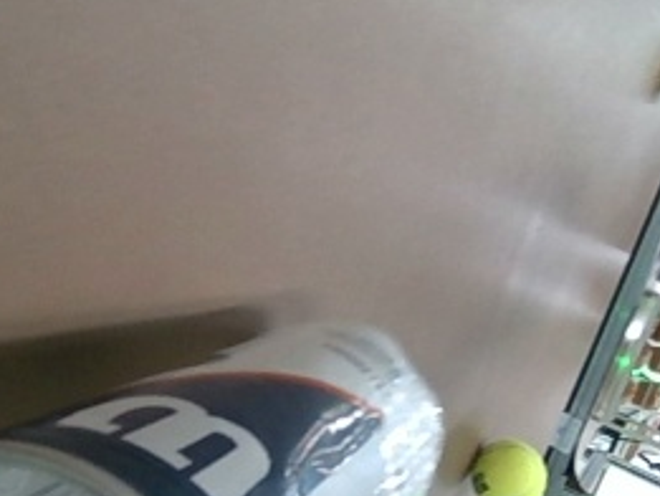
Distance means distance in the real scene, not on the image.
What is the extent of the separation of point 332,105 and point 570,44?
1.002ft

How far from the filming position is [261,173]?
0.28 metres

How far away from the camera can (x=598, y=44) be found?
2.133 ft

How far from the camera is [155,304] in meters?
0.26

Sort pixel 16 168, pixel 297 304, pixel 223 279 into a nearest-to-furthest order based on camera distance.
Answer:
pixel 16 168 → pixel 223 279 → pixel 297 304

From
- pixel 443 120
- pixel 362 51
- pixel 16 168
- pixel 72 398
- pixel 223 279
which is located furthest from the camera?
pixel 443 120

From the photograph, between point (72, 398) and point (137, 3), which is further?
point (72, 398)

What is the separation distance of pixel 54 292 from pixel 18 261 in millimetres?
16

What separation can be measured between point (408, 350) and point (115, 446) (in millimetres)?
367

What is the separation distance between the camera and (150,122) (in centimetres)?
22.5

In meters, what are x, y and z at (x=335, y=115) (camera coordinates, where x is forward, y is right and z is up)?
(0.316, 0.001, 0.042)

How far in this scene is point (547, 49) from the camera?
0.54 metres

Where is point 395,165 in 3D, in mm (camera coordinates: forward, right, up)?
(387, 25, 32)

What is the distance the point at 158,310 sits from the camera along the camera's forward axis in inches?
10.21

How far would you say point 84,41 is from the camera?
7.67 inches

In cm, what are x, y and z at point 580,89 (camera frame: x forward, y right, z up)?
(65.8, 16.5, 10.3)

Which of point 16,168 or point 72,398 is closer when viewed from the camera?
point 16,168

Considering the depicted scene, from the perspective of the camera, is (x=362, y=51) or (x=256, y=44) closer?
(x=256, y=44)

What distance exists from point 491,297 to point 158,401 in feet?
1.63

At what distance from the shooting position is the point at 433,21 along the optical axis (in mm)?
366

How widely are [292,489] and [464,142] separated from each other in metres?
0.31

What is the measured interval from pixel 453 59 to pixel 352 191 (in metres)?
0.08

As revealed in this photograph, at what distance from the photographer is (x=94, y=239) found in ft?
0.73
